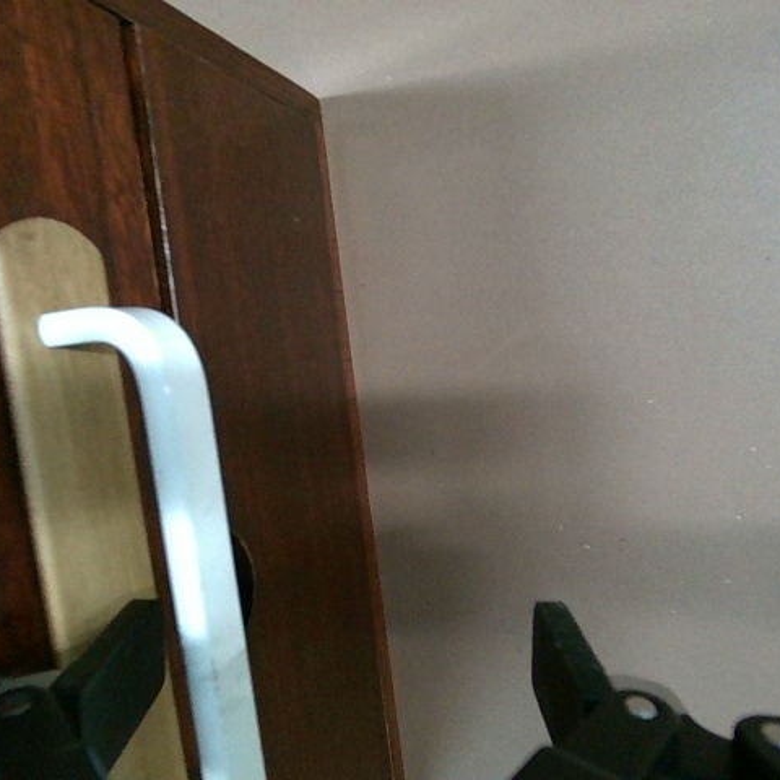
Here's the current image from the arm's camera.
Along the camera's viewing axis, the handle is 5.0 in out.
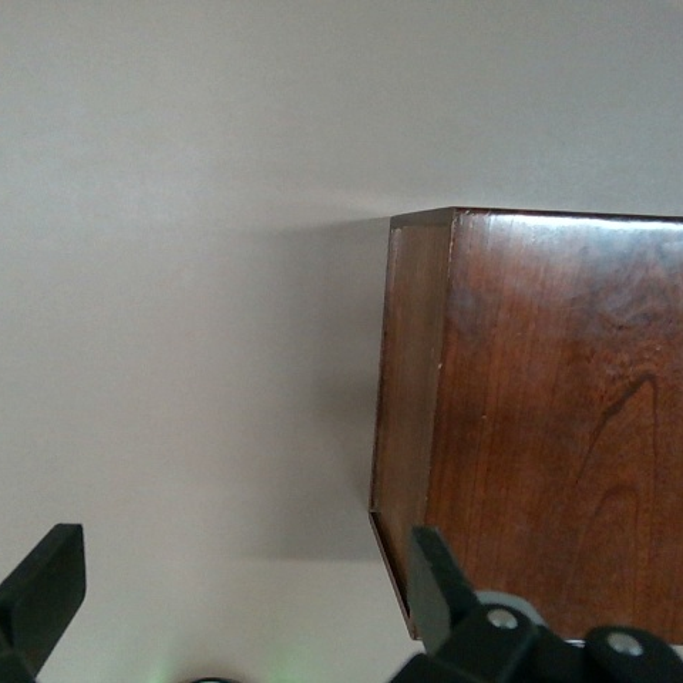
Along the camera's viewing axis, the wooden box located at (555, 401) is 16.3 in out.
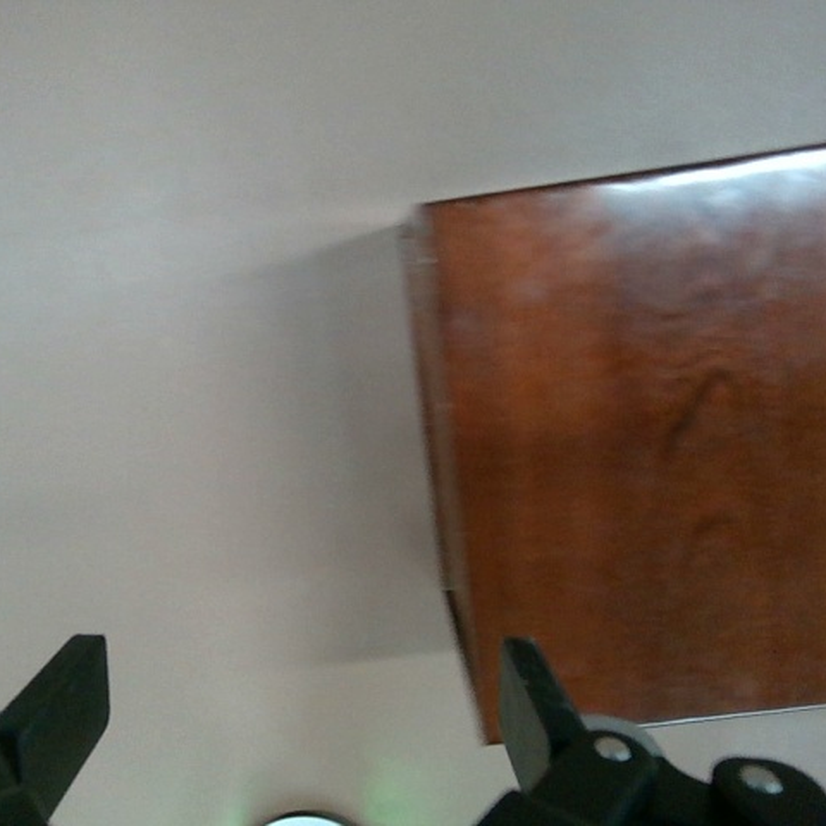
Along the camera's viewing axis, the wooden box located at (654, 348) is 14.9 in out.
